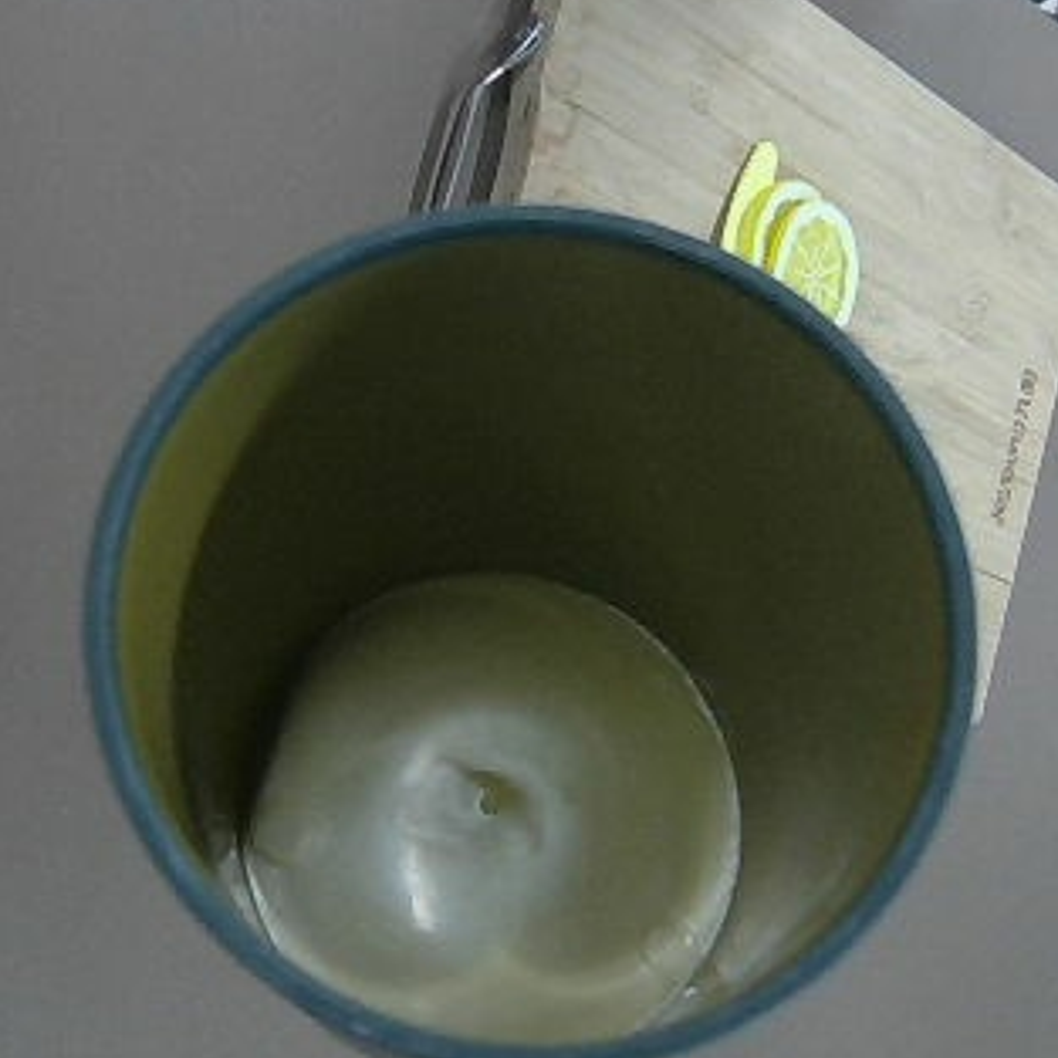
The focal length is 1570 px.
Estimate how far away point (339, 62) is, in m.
0.48
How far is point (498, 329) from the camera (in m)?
0.17
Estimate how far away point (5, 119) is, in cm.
42.3
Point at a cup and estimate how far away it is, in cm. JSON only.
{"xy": [430, 799], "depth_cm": 19.2}
